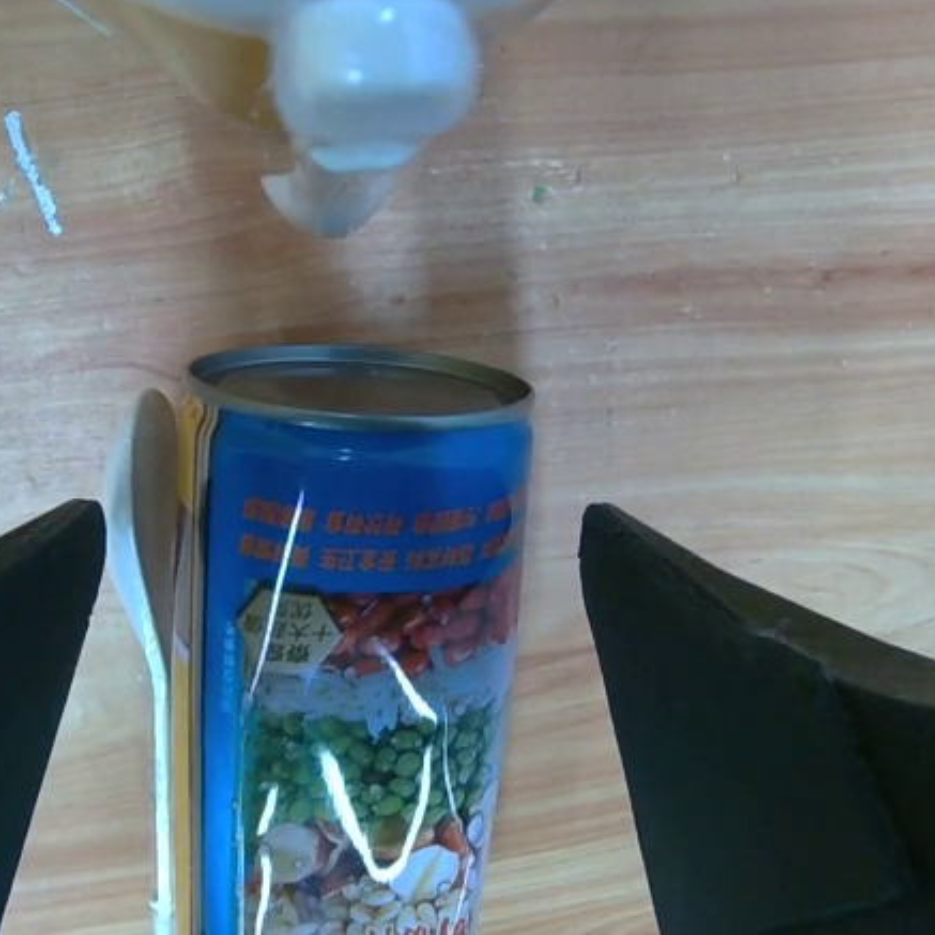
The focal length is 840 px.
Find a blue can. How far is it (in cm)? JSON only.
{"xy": [354, 476], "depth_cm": 12.7}
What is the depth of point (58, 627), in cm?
13.0
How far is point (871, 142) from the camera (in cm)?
18.5
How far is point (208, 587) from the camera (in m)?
0.139
